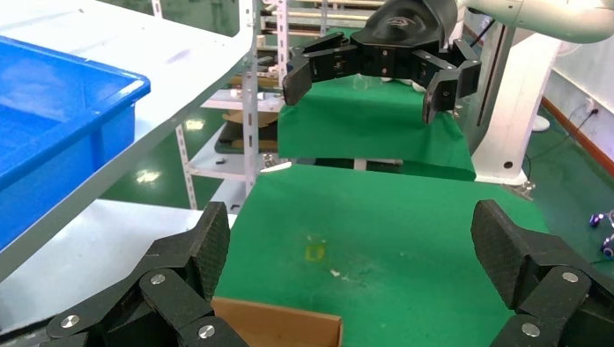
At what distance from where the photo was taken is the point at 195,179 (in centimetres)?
230.3

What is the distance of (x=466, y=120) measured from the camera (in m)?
1.946

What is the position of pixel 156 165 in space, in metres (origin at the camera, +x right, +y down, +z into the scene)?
(-0.952, -0.051, 2.472)

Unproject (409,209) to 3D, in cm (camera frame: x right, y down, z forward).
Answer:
(20.7, 7.2, 76.4)

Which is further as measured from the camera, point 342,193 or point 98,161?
point 342,193

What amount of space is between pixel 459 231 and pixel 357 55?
0.494m

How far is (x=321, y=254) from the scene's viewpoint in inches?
25.62

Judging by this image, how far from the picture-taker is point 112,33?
653 millimetres

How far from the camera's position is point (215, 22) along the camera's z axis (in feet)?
13.521

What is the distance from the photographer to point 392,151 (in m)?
1.375

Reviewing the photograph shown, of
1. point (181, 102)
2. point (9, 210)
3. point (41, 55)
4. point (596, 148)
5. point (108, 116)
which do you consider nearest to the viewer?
point (9, 210)

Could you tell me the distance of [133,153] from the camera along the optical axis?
14.94 inches

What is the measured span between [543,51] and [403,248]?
1.424 m

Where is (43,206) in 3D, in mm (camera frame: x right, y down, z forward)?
(-187, 24, 278)

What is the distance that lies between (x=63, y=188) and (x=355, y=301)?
0.415 meters

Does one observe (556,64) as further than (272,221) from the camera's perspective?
Yes

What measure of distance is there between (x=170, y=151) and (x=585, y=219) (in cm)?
258.4

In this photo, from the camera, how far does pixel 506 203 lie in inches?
30.96

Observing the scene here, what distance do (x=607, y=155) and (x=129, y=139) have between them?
316.0cm

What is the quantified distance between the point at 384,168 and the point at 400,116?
326mm

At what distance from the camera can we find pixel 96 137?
0.319 m

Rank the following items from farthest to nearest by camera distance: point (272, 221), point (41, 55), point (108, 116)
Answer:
point (272, 221)
point (41, 55)
point (108, 116)

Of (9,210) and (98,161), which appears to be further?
(98,161)
